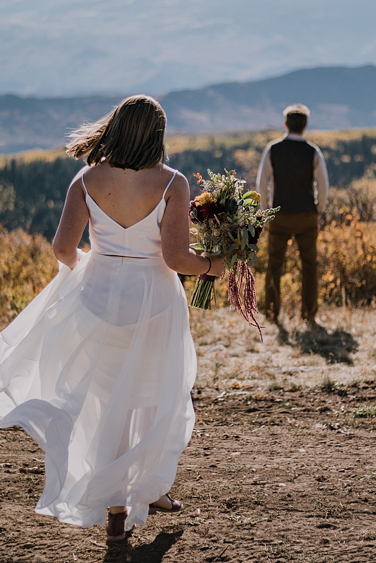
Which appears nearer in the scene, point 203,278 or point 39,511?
point 39,511

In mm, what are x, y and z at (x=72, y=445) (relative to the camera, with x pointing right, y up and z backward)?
(-492, -696, -3149)

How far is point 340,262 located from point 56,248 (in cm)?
585

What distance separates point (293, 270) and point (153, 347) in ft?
22.0

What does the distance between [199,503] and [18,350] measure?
120 centimetres

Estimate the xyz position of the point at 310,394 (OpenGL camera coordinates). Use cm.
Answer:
(88, -80, -525)

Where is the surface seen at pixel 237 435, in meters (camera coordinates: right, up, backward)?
(0.31, -0.94, -4.57)

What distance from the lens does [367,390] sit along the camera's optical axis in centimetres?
528

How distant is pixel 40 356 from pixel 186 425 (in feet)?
2.34

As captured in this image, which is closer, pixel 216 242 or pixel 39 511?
pixel 39 511

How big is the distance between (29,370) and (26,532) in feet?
2.43

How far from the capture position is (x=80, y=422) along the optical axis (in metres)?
3.18

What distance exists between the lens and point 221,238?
137 inches

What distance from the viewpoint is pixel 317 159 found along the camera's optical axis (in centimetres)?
674

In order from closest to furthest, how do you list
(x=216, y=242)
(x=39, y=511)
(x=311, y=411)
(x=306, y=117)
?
(x=39, y=511)
(x=216, y=242)
(x=311, y=411)
(x=306, y=117)

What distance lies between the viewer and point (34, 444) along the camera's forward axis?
4458mm

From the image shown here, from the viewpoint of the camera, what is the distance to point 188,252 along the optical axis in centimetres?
312

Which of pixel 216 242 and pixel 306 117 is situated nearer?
pixel 216 242

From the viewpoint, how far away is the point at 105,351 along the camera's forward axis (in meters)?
3.20

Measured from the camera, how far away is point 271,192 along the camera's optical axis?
686cm

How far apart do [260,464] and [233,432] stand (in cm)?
54

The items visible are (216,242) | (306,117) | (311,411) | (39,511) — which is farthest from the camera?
(306,117)

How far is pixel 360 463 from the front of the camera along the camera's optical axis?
4061 mm
